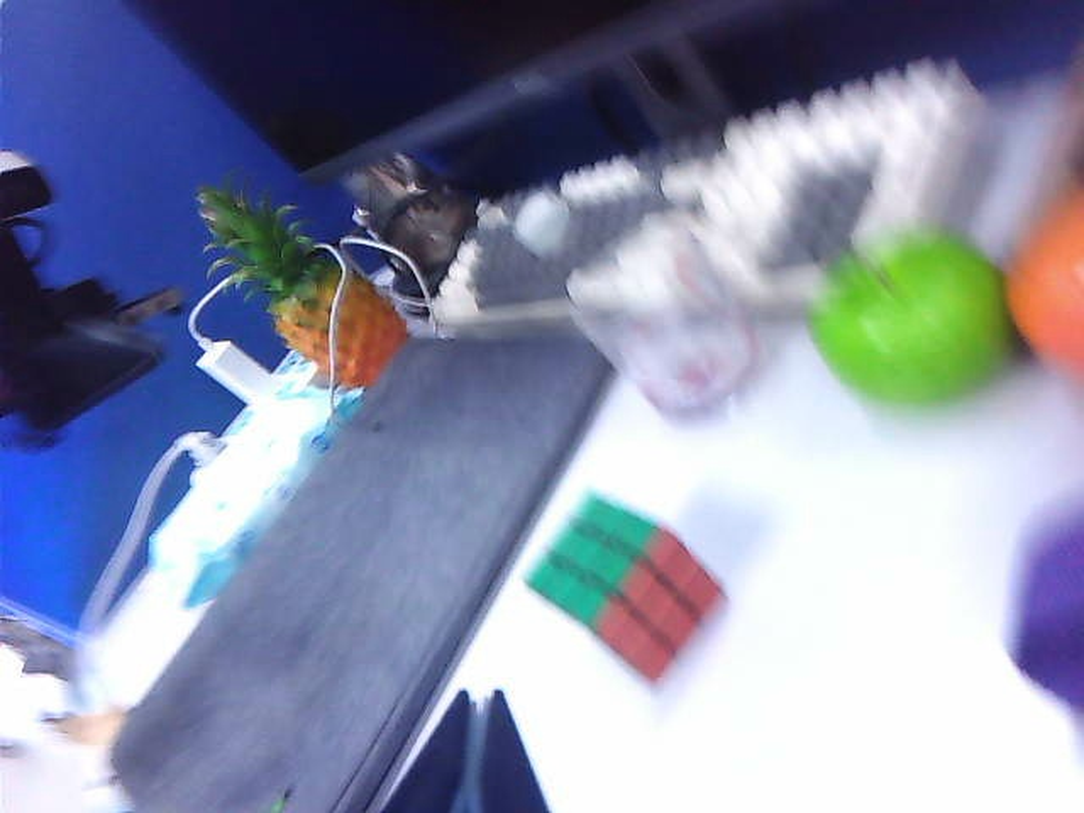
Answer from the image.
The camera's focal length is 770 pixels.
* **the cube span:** 7.6 cm
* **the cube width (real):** 5.4 cm
